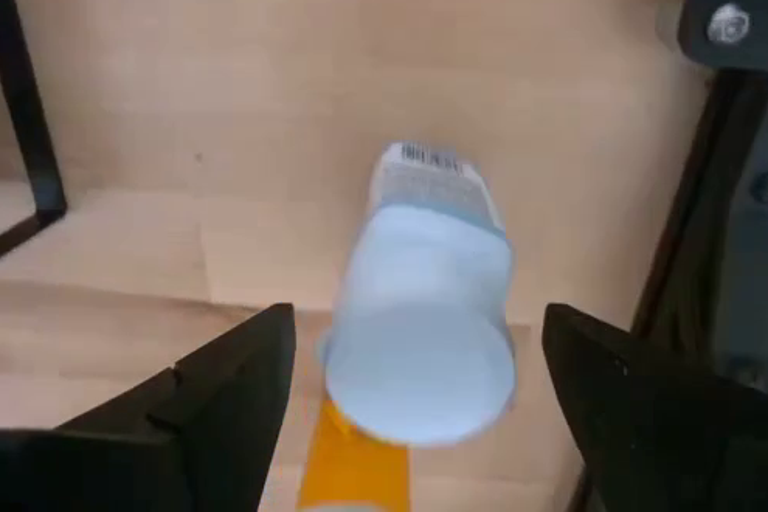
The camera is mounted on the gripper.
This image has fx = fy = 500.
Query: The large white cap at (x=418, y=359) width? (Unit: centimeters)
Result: Just about 3.9 cm.
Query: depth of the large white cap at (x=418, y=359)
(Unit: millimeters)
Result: It's 102 mm away.
